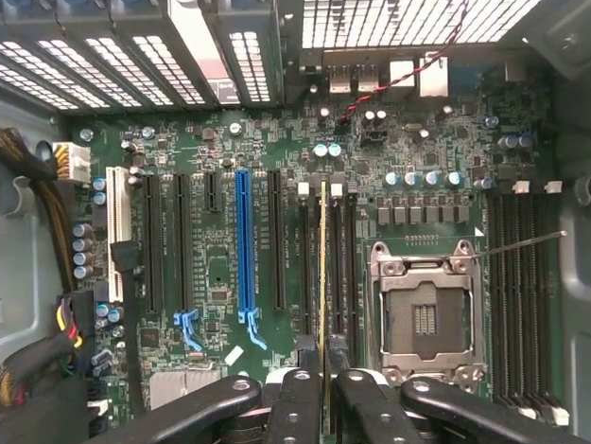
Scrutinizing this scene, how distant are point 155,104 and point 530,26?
0.217 metres

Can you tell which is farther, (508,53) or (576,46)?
(508,53)

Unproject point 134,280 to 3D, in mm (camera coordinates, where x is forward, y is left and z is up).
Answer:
(234, 102, -37)

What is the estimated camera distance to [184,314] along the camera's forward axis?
0.233 meters

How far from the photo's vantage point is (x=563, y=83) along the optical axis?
239 millimetres

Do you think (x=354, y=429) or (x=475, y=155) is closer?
(x=354, y=429)

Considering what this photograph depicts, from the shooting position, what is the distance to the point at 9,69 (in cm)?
17.9

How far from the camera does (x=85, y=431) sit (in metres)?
0.219

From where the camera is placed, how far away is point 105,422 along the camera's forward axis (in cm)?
24.3

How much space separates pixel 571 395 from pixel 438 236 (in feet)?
0.439

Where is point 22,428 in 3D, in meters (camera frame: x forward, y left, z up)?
(0.172, 0.128, -0.097)

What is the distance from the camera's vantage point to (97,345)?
0.247m

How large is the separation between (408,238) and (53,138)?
24.2cm

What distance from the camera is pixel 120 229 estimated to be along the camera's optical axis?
0.234 meters

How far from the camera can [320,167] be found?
248 mm

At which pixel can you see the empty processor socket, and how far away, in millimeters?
(425, 316), 243 millimeters

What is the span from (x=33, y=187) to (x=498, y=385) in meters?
0.315
